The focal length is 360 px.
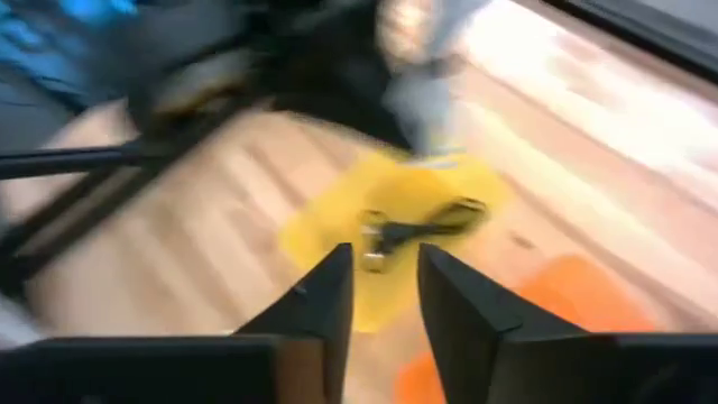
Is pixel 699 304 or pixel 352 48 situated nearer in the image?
pixel 352 48

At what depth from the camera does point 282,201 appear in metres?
0.44

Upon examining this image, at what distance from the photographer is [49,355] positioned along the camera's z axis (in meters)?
0.03

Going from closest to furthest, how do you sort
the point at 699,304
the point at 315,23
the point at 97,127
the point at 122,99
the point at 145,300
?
the point at 122,99 → the point at 315,23 → the point at 699,304 → the point at 145,300 → the point at 97,127

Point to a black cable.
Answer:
(423,227)

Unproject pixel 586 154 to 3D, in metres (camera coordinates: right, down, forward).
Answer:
(0.249, -0.052, 0.392)

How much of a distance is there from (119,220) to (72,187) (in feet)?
0.27

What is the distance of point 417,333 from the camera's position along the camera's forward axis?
0.35 m

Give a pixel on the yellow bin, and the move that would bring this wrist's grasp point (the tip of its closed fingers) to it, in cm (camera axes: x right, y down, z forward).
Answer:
[383,220], offset (1.9, 0.1, 29.3)

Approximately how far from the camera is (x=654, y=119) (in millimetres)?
393

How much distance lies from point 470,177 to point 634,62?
245mm

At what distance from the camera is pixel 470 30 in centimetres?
49.1

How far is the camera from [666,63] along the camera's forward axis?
1.367 feet

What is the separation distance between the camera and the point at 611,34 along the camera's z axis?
445 millimetres

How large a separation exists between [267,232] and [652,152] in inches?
16.77

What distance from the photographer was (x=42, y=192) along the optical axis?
50.3 cm

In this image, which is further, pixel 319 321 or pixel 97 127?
pixel 97 127

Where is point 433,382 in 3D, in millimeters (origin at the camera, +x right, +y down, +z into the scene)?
(70, 164, 331)

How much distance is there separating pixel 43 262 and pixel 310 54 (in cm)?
49.7
